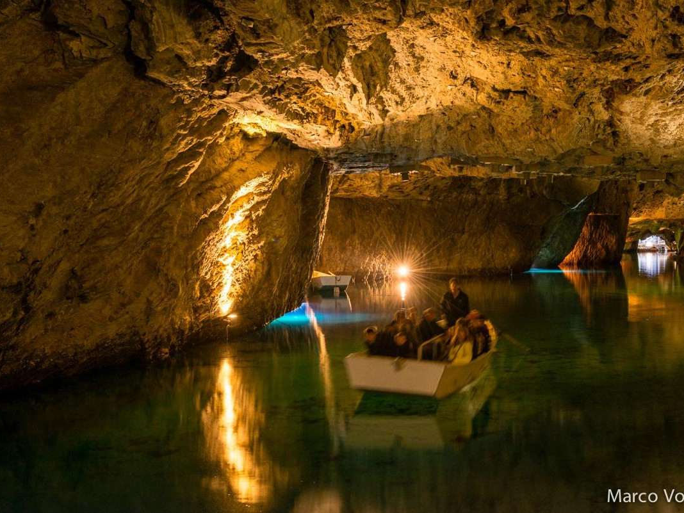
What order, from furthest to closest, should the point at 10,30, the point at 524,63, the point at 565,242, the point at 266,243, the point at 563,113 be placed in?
the point at 565,242
the point at 266,243
the point at 563,113
the point at 524,63
the point at 10,30

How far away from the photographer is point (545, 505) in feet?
16.0

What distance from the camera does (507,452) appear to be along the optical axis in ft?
20.0

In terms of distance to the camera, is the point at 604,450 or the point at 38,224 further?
the point at 38,224

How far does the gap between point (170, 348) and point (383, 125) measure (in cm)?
519

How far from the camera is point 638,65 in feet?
26.8

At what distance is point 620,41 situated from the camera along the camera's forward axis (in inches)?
294

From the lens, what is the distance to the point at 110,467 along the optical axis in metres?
5.92

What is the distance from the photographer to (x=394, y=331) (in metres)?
8.22

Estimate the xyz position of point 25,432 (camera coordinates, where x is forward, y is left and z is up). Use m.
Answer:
(7.02, 3.35, -1.87)

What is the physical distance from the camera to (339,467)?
5.82 meters

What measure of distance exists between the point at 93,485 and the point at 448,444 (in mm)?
3225

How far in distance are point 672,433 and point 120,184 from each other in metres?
6.85

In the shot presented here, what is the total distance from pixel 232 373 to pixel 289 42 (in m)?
4.96

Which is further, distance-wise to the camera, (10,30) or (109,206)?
(109,206)

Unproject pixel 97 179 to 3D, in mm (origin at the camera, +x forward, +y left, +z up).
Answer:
(7874, 2917, 915)

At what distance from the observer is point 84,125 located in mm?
7507

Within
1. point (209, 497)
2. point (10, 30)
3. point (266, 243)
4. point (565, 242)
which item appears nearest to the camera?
point (209, 497)

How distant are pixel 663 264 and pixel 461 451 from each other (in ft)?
130

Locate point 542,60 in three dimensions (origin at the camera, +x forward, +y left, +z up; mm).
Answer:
(8255, -2509, 2449)

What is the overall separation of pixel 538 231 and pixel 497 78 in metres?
21.4

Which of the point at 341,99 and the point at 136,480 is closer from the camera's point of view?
the point at 136,480

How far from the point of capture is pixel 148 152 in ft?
27.5
